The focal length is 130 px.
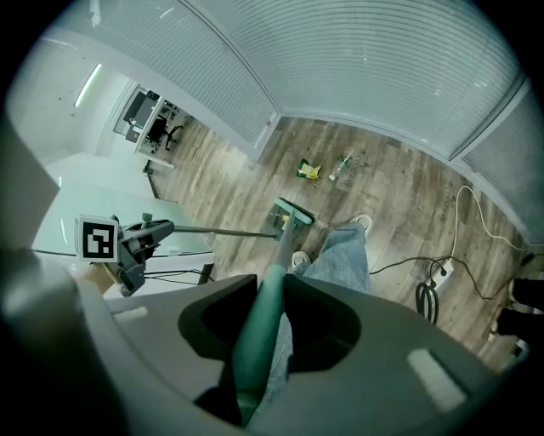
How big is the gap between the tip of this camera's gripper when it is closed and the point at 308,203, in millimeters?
687

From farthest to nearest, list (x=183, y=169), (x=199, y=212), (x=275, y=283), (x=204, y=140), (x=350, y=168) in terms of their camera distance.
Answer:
(x=183, y=169) → (x=204, y=140) → (x=199, y=212) → (x=350, y=168) → (x=275, y=283)

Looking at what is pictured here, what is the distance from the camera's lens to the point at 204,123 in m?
0.56

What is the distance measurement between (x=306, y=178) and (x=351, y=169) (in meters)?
0.27

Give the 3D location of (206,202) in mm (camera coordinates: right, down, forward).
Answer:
(-663, -122, 1223)

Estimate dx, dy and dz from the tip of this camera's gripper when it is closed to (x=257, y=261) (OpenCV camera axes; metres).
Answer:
(-0.097, 0.270, 0.749)

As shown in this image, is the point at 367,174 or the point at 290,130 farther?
the point at 290,130

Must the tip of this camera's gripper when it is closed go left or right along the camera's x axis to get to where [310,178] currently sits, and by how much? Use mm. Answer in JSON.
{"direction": "right", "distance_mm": 244}

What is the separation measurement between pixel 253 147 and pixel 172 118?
4.77 metres

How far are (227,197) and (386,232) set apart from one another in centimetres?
114.7

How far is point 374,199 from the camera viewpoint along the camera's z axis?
576mm

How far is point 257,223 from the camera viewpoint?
0.90m

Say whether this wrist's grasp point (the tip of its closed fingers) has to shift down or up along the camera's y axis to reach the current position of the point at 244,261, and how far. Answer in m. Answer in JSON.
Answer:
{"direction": "down", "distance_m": 0.292}

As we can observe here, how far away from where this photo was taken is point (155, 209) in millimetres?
1063

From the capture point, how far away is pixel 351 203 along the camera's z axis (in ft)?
2.08

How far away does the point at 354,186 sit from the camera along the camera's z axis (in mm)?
633

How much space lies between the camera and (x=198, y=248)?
1001mm

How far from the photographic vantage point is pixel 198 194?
1330 millimetres

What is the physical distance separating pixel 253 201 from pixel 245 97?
72.3cm

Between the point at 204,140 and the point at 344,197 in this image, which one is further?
the point at 204,140

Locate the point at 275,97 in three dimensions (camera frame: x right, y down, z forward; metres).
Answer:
(0.028, -0.874, 0.767)

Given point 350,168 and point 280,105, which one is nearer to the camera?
point 350,168

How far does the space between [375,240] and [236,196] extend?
0.99m

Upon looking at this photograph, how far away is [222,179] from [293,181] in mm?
716

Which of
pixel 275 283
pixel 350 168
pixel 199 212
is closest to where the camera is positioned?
pixel 275 283

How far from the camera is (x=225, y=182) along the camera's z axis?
1.13 metres

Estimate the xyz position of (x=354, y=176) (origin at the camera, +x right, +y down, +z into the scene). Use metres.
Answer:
(0.468, -0.212, 0.639)
